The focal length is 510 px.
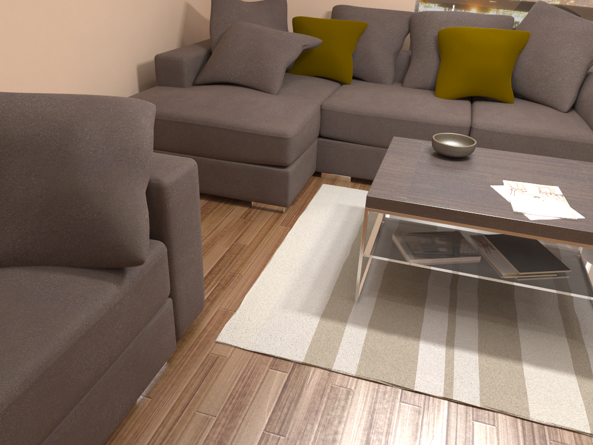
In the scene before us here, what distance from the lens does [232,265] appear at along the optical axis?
2.67 meters

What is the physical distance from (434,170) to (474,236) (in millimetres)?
373

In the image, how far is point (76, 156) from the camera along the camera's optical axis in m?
1.59

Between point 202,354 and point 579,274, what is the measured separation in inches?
64.6

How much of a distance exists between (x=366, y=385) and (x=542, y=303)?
1078 millimetres

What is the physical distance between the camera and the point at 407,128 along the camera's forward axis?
3.38m

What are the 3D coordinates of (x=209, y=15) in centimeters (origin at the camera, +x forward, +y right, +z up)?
(487, -83, 196)

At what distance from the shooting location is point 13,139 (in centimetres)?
157

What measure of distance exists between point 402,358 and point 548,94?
2.38 metres

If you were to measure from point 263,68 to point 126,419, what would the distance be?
2.50m

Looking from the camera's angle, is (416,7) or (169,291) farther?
(416,7)

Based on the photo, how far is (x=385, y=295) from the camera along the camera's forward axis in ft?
8.11

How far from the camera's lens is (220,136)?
3.09m

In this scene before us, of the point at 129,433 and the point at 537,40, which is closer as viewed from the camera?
the point at 129,433

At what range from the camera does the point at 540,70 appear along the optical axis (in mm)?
3535

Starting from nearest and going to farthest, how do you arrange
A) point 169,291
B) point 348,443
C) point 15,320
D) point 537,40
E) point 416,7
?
point 15,320 → point 348,443 → point 169,291 → point 537,40 → point 416,7

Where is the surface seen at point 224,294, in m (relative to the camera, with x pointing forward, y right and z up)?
(2.44, -0.34, -0.34)

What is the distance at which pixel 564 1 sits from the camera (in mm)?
4081

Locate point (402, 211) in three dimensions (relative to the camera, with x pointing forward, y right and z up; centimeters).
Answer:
(214, 44, 4)

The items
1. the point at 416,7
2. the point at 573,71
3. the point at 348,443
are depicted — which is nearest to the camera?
the point at 348,443

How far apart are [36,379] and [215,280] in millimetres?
1315

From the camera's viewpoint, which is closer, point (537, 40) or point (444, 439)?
point (444, 439)

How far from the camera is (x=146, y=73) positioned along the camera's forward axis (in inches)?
159
